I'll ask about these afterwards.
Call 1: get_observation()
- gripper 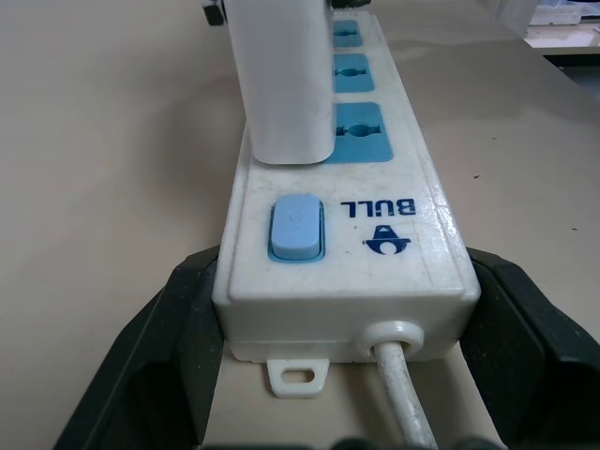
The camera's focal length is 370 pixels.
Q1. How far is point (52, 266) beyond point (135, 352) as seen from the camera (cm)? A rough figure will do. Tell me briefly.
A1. Something like 6 centimeters.

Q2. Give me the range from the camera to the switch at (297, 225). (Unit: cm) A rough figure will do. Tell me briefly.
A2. 8 centimeters, roughly.

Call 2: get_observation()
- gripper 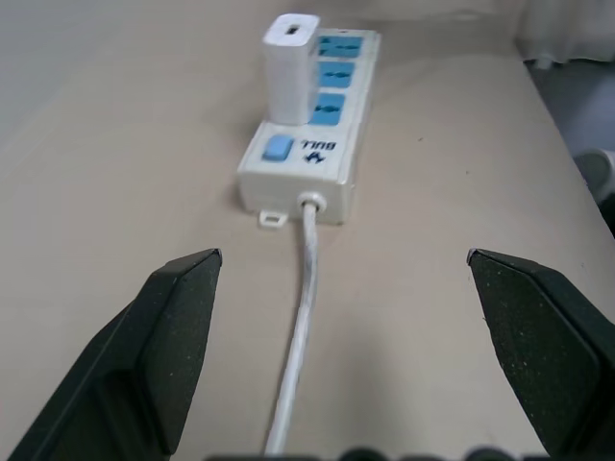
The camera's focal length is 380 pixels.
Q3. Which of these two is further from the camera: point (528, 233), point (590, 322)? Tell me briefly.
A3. That's point (528, 233).

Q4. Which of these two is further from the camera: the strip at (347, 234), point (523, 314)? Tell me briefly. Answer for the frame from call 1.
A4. The strip at (347, 234) is the farther one.

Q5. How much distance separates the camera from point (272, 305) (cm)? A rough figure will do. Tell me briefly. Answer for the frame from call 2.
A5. The camera is 17 centimeters from point (272, 305).

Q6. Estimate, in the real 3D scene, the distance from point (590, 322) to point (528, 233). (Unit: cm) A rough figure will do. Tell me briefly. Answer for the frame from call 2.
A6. Just about 14 centimeters.

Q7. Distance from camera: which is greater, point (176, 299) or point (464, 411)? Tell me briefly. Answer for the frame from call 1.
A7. Point (464, 411) is further away.

